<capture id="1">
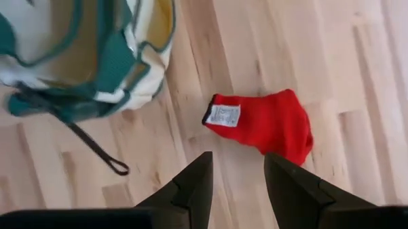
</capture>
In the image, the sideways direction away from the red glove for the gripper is left.
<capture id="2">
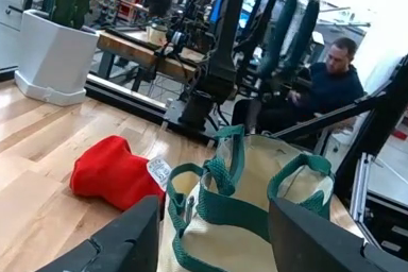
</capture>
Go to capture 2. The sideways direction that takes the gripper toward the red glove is left.
